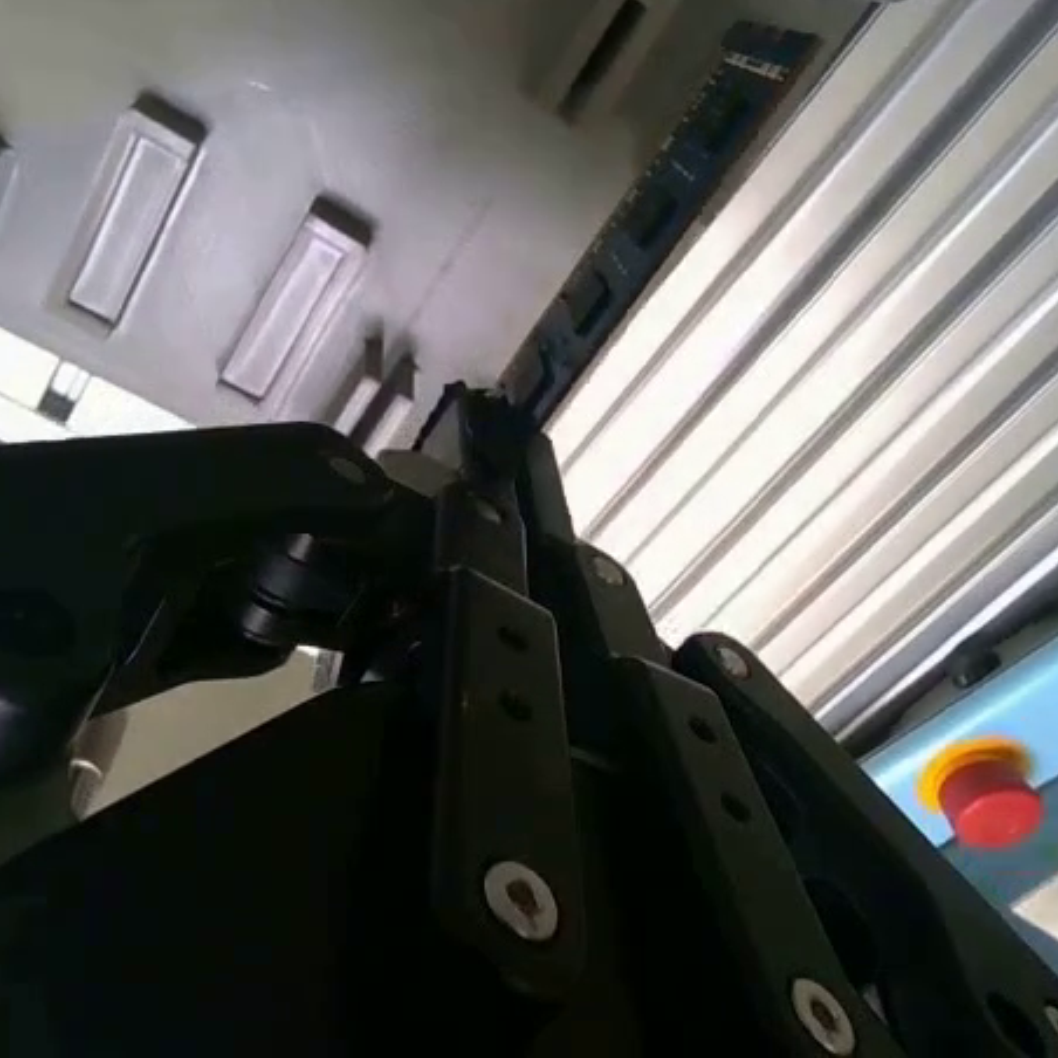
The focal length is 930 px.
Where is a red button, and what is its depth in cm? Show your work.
Location: (991, 806)
Opposite edges: (972, 764), (1012, 844)
Span in pixels = sqrt((1012 - 972)^2 + (844 - 764)^2) = 89 px
Real span: about 2.9 cm
Depth = focal length * real span / span in pixels = 930 * 2.9 / 89 = 30.3 cm
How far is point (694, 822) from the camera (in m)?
0.08
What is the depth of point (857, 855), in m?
0.09
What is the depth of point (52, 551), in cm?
7.8
